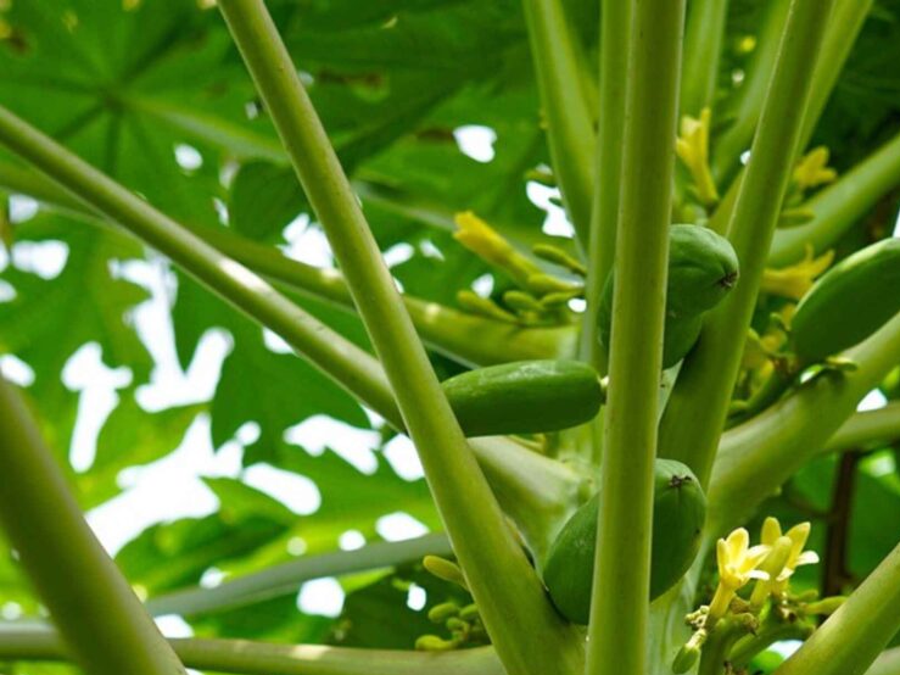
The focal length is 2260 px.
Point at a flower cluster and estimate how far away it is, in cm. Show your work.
Pixel: (744, 572)
Edge pixels: (674, 667), (803, 522)
Span in pixels = √((803 − 674)² + (667 − 522)²) = 194 px
Physical span ≈ 8.7 cm
Depth = focal length × physical span / span in pixels = 2260 × 8.7 / 194 = 101.4 cm
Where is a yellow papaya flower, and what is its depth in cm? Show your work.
Pixel: (697, 155)
Edge pixels: (691, 117), (708, 206)
Span in pixels = √((708 − 691)² + (206 − 117)²) = 91 px
Physical span ≈ 5.2 cm
Depth = focal length × physical span / span in pixels = 2260 × 5.2 / 91 = 129.1 cm
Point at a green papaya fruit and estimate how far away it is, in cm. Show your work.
Pixel: (663, 552)
Edge pixels: (549, 590), (705, 496)
Span in pixels = √((705 − 549)² + (590 − 496)²) = 182 px
Physical span ≈ 8.0 cm
Depth = focal length × physical span / span in pixels = 2260 × 8.0 / 182 = 99.3 cm
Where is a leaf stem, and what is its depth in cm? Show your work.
Pixel: (297, 575)
Edge pixels: (150, 611), (450, 541)
Span in pixels = √((450 − 150)² + (611 − 541)²) = 308 px
Physical span ≈ 18.4 cm
Depth = focal length × physical span / span in pixels = 2260 × 18.4 / 308 = 135.0 cm
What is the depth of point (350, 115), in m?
1.646
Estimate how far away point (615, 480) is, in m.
0.919
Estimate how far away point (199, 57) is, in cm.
174.7
